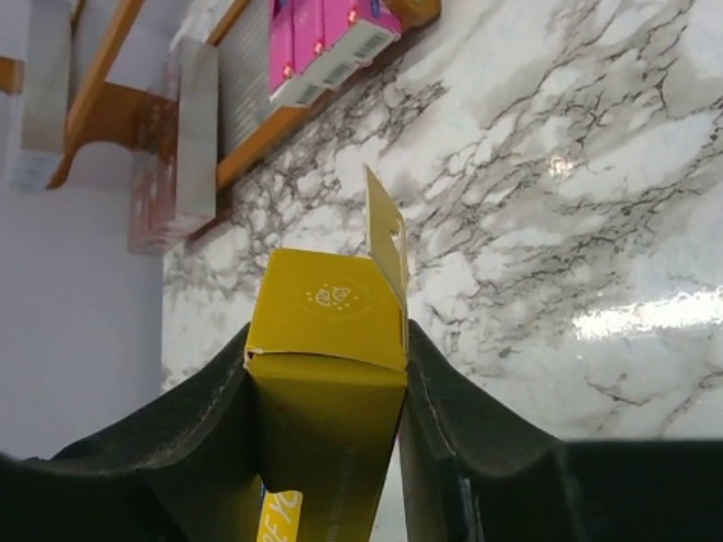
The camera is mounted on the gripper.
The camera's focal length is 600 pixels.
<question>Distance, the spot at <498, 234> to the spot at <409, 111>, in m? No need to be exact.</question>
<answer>0.12 metres</answer>
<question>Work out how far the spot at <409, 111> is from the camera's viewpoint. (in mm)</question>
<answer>391 millimetres</answer>
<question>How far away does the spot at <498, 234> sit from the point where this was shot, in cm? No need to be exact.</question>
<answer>32 centimetres</answer>
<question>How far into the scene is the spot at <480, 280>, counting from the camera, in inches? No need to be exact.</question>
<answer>13 inches</answer>
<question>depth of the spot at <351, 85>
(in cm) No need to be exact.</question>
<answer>45 centimetres</answer>
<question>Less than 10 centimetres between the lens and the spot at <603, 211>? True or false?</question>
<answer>False</answer>
